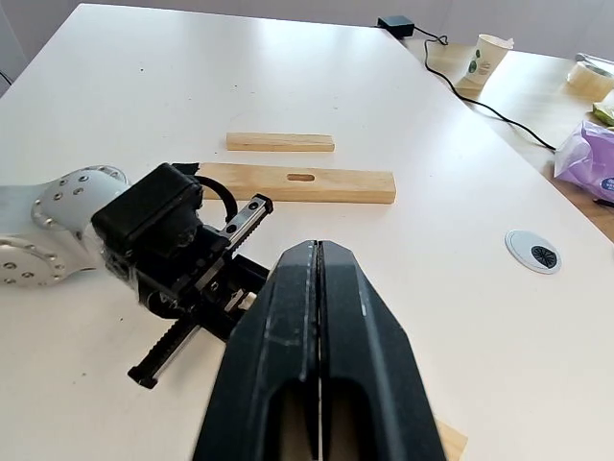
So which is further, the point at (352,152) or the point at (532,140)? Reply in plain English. Looks like the point at (532,140).
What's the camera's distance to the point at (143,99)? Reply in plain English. Its depth is about 15.9in.
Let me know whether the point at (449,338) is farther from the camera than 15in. Nope.
